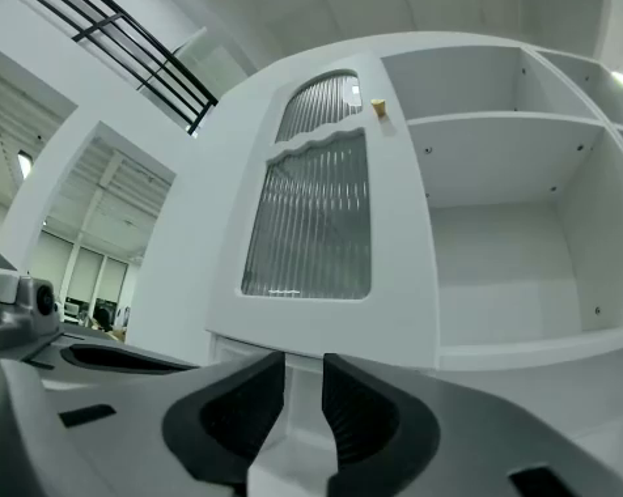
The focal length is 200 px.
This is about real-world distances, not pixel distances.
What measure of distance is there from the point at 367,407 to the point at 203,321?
724 mm

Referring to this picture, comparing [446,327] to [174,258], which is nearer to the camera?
[446,327]

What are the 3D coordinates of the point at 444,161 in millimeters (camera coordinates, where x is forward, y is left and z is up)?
(301, -236, 158)

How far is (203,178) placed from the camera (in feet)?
3.576

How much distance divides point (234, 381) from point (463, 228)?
19.91 inches

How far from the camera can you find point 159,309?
821 millimetres

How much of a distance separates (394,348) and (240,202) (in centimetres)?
31.5

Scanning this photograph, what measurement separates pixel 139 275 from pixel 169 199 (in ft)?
1.988

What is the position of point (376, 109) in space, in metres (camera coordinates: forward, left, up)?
(0.247, -0.093, 0.202)

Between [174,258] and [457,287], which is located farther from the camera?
[174,258]

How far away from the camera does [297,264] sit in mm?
242

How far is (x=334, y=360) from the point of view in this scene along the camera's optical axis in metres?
0.092

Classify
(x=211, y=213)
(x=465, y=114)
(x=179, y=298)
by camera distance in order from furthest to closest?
(x=211, y=213) > (x=179, y=298) > (x=465, y=114)

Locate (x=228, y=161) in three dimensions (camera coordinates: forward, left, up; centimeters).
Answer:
(100.8, 45.8, 48.7)

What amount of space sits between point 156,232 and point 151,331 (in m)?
0.740

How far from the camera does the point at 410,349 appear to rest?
144mm

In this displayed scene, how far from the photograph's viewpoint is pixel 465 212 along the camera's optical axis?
1.295 ft

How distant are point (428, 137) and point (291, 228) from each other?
25.9cm

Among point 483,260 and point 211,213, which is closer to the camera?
point 483,260

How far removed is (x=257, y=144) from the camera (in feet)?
1.267

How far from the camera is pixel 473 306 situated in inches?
12.69

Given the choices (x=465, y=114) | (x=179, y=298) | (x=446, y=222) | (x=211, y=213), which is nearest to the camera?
(x=465, y=114)

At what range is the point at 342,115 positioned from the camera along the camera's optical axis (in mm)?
304
